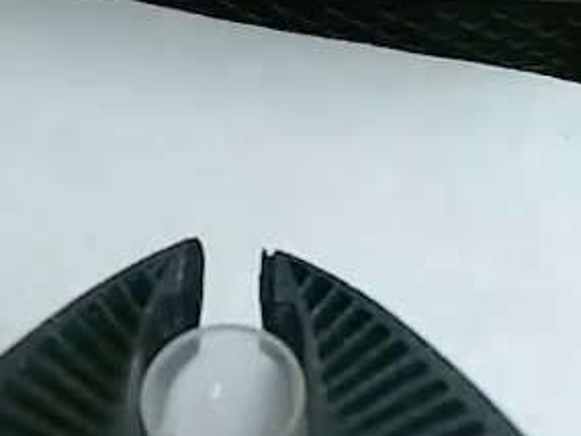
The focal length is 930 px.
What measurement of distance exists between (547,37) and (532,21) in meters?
0.015

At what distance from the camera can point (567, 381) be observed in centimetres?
28.9

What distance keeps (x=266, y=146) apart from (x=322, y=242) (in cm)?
5.0

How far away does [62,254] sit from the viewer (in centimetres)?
30.7

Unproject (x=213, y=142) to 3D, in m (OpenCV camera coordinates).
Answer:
(-0.029, -0.028, 0.347)

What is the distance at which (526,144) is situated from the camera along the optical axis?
1.174ft

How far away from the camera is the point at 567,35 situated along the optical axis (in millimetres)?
528

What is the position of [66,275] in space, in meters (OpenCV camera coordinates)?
(-0.072, 0.018, 0.301)

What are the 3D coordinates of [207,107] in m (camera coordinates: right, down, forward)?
(-0.032, -0.043, 0.361)

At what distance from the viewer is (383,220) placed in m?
0.327

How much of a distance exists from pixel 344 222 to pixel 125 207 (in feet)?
0.251

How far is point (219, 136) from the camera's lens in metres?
0.350

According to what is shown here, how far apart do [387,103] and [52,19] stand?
0.490 ft

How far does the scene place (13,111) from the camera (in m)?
0.351

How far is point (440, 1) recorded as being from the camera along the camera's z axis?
0.523 m

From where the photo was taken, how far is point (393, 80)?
379 mm

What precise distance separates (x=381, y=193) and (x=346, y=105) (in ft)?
0.159

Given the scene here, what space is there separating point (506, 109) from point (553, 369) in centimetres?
11.9
